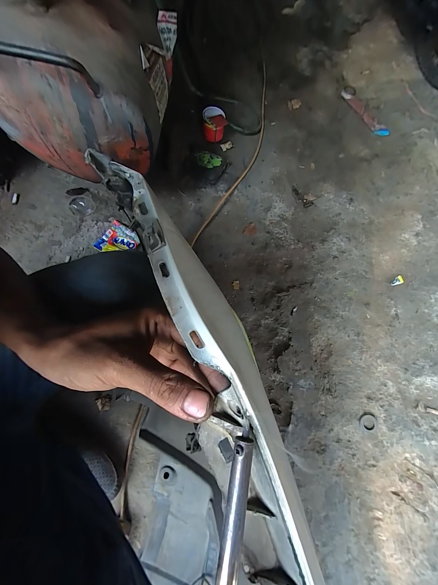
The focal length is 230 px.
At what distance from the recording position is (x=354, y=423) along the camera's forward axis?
1.939ft

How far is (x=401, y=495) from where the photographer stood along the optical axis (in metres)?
0.554

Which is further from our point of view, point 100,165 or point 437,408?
point 437,408

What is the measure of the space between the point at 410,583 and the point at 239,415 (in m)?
0.785

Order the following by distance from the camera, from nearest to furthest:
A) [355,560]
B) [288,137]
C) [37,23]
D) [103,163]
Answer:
[103,163] → [37,23] → [355,560] → [288,137]

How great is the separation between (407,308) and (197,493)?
756 millimetres

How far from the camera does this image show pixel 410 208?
773 mm

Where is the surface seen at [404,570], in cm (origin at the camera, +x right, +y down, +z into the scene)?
(41.2, 61.5, 51.7)

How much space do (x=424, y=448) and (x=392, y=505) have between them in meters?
0.158

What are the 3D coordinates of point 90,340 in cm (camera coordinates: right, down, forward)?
(-9.1, 3.4, 16.2)

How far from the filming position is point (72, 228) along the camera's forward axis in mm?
662

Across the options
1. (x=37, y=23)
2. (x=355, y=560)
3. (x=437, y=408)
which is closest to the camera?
(x=37, y=23)

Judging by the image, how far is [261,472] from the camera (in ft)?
0.484

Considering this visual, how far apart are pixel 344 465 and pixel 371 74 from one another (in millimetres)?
1393

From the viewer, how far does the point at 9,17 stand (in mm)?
295

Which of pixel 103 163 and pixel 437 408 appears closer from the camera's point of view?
pixel 103 163

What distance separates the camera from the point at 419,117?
0.855m

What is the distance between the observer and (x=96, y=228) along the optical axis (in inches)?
26.87

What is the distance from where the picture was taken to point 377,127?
84.7 centimetres

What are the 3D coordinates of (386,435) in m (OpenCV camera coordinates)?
(0.424, 0.360, 0.582)

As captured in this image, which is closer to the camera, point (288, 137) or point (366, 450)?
point (366, 450)

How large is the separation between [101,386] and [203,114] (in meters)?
0.856

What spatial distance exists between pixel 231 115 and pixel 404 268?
2.654ft
